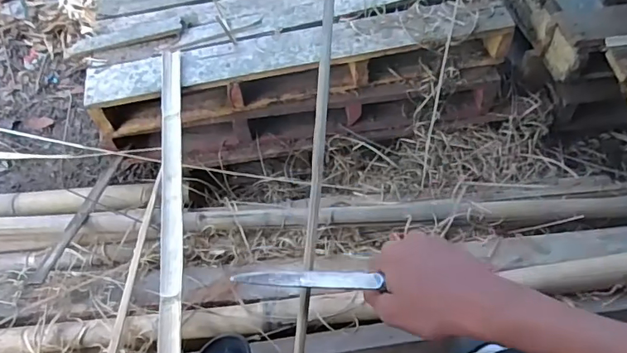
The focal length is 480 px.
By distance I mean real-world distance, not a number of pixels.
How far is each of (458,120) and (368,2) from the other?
0.377 metres

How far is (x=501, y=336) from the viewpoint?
0.338 meters

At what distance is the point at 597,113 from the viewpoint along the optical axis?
4.382 feet

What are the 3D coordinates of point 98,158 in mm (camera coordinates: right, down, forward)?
(-630, -52, 1376)

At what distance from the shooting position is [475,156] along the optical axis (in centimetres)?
120.7

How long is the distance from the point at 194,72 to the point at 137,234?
0.386 meters

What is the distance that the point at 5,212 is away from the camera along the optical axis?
119.0 cm

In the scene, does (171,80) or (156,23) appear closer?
(171,80)

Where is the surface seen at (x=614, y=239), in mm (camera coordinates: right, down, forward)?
(528, 111, 864)

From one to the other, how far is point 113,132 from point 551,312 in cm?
104.1

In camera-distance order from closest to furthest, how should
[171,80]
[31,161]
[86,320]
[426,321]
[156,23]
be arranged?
[426,321] < [86,320] < [171,80] < [156,23] < [31,161]

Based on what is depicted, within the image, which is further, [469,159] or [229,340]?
[469,159]

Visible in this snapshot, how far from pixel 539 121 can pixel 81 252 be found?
1137 mm

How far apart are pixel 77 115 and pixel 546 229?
134.6 centimetres

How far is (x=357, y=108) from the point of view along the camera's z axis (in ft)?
3.932

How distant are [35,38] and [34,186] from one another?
594mm

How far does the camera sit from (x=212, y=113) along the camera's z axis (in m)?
1.138

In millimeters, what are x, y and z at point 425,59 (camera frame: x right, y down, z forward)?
(267, -281, 1172)

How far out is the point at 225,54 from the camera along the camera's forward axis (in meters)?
1.112

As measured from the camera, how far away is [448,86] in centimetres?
114.9

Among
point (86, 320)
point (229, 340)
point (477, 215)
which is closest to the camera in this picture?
point (229, 340)

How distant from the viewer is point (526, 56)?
3.995 ft

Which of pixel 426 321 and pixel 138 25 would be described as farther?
pixel 138 25
